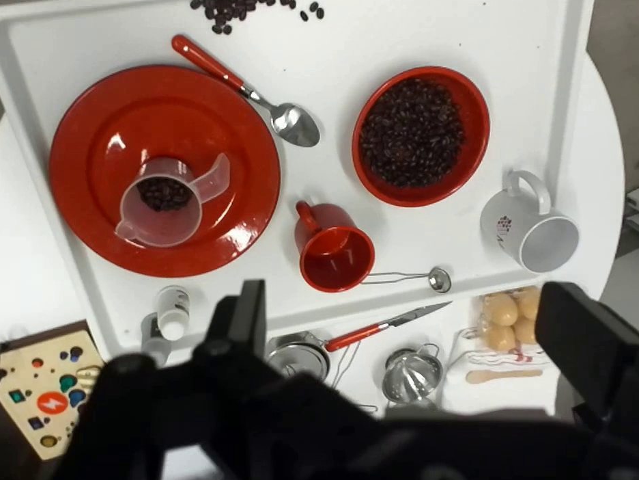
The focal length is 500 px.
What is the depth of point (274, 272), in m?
0.683
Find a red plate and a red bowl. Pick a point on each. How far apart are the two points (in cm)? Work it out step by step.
Red plate: at (93, 179), depth ≈ 57.7 cm
Red bowl: at (472, 139), depth ≈ 59.9 cm
Offset in the image plane ≈ 44.6 cm
Depth offset = 59.9 − 57.7 = 2.2 cm
Straight-line distance = √(offset in the image plane² + depth offset²) = √(44.6² + 2.2²) = 44.7 cm
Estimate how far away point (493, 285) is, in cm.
74.7
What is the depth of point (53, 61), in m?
0.527
